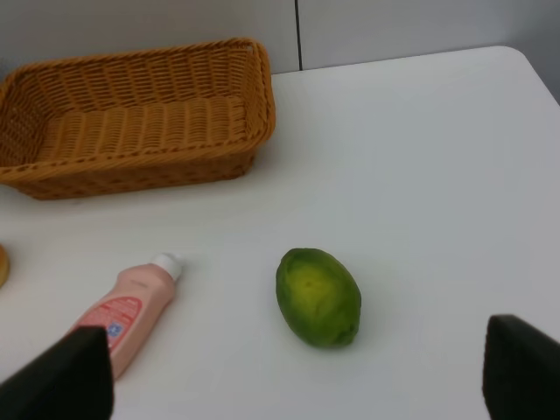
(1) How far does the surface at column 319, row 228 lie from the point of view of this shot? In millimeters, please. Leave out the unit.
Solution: 496
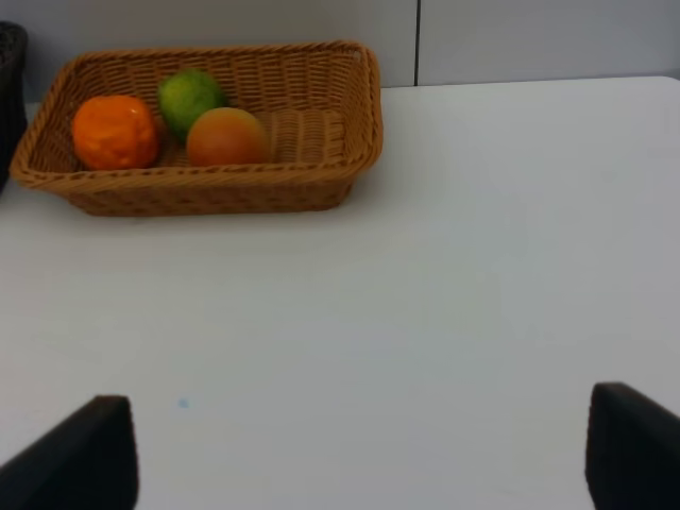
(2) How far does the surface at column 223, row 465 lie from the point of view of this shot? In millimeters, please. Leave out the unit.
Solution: 400
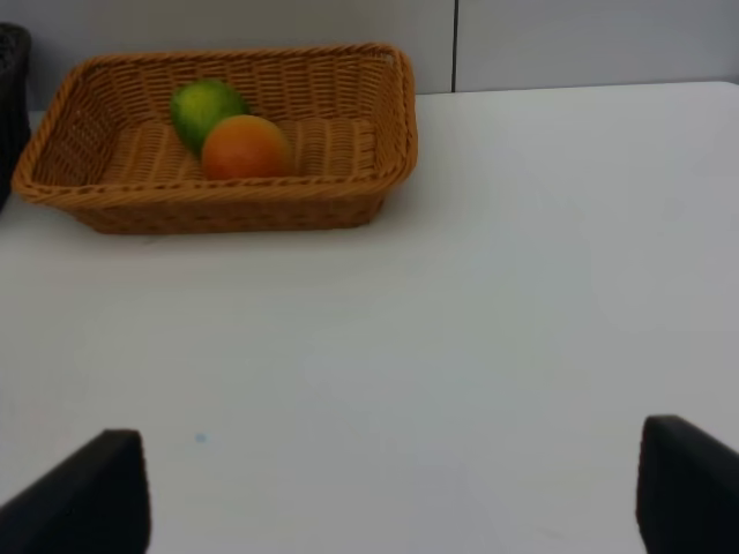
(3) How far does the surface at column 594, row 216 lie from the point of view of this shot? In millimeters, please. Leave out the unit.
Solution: 548
